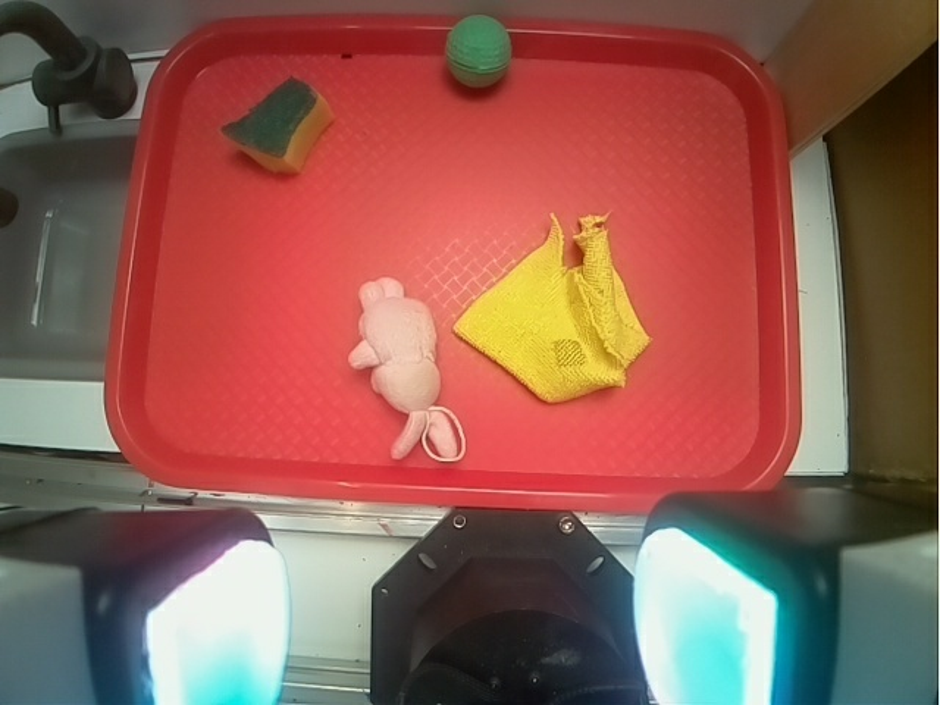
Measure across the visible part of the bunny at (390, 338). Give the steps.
Actual size: about 10.4 cm
Edges: (376, 279), (416, 446)
Size in the image = sqrt((416 - 376)^2 + (446 - 279)^2) = 172 px
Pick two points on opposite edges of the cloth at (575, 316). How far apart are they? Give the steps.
Actual size: about 9.1 cm
Edges: (518, 264), (629, 365)
Size in the image = sqrt((629 - 518)^2 + (365 - 264)^2) = 150 px
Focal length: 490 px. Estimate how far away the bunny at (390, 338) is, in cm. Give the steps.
Distance = focal length * actual size / size in the image = 490 * 10.4 / 172 = 29.6 cm
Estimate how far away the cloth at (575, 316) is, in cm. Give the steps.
Distance = focal length * actual size / size in the image = 490 * 9.1 / 150 = 29.7 cm
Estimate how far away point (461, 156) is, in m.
0.315
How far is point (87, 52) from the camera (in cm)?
29.2
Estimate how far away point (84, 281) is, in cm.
32.5
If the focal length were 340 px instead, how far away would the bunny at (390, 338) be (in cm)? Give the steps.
Distance = focal length * actual size / size in the image = 340 * 10.4 / 172 = 20.6 cm
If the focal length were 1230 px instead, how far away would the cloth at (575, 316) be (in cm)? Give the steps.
Distance = focal length * actual size / size in the image = 1230 * 9.1 / 150 = 74.6 cm
